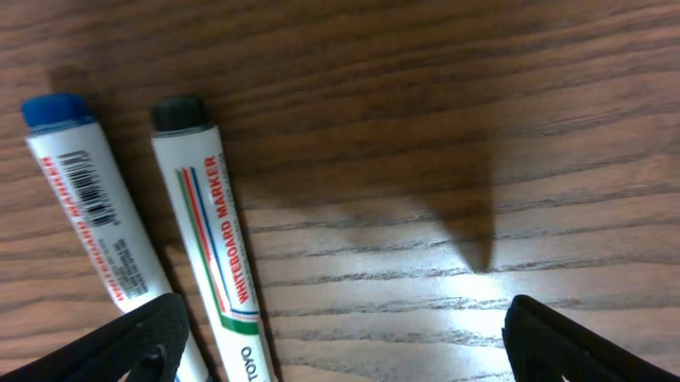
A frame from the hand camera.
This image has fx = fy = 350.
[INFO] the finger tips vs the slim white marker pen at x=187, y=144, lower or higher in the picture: Lower
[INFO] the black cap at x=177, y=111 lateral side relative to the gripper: Left
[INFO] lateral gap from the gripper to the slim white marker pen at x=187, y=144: 36 mm left
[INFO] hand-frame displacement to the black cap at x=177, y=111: 39 mm left; 53 mm up; 13 mm forward
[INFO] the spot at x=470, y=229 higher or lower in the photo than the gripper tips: Higher
